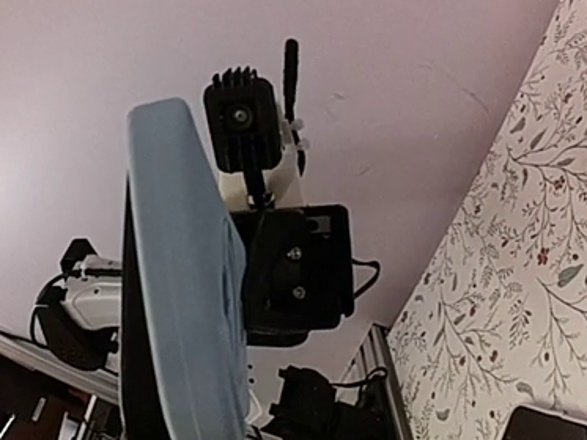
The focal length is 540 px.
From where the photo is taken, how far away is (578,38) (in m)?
0.52

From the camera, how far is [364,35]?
0.68 metres

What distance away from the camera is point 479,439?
1.431 ft

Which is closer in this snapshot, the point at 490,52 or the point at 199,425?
the point at 199,425

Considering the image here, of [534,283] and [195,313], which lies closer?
[195,313]

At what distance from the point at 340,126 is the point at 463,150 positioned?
18.0cm

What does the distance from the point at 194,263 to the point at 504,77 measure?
715 millimetres

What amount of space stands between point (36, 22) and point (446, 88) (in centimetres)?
58.3

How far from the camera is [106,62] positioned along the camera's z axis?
690 millimetres

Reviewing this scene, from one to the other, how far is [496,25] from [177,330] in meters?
0.72

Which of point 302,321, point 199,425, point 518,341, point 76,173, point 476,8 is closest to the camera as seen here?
point 199,425

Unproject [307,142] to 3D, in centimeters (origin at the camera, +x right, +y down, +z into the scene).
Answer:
(1.9, -10.6, 73.1)

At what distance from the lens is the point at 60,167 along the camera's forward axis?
29.13 inches

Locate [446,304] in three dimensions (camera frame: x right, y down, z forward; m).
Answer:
(0.182, 0.101, 0.620)

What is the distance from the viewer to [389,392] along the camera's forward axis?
653 mm

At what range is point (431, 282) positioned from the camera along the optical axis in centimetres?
68.7

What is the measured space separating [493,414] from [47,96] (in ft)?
2.26

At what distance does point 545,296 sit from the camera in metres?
0.43

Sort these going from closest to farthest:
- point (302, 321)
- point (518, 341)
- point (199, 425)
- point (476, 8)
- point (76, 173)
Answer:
1. point (199, 425)
2. point (302, 321)
3. point (518, 341)
4. point (476, 8)
5. point (76, 173)

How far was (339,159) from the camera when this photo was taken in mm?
740

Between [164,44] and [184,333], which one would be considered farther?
[164,44]

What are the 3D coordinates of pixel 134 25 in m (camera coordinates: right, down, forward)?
(-0.215, -0.262, 0.674)
